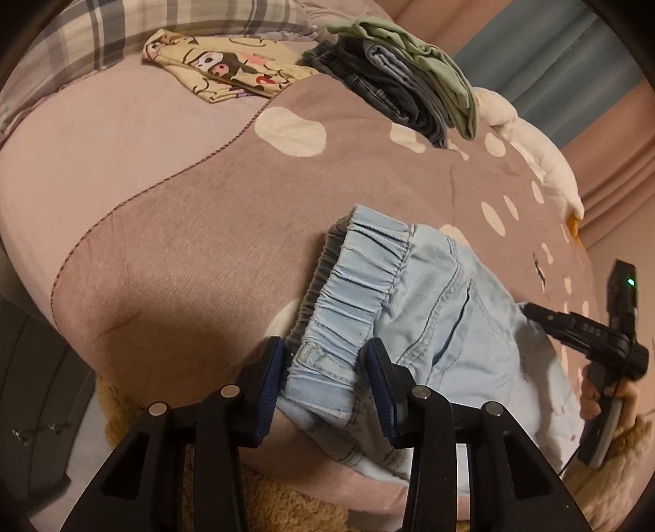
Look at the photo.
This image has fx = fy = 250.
Q: Okay, the spot at pixel (190, 278) versus the spot at pixel (321, 263): which one's closer to the camera?
A: The spot at pixel (190, 278)
Q: Okay, the spot at pixel (342, 77) versus the spot at pixel (228, 166): which one's closer to the camera?
A: The spot at pixel (228, 166)
Q: Okay, the spot at pixel (157, 172) versus the spot at pixel (320, 387): which one's closer to the camera?
A: The spot at pixel (320, 387)
Q: What is the direct line distance between the spot at pixel (190, 278) and the spot at pixel (342, 77)?
A: Roughly 35.1cm
Q: camera to the spot at pixel (439, 143) distance pls
A: Roughly 35.9cm
Q: How far off is the spot at pixel (320, 387) from the spot at pixel (439, 143)?
A: Roughly 43.1cm
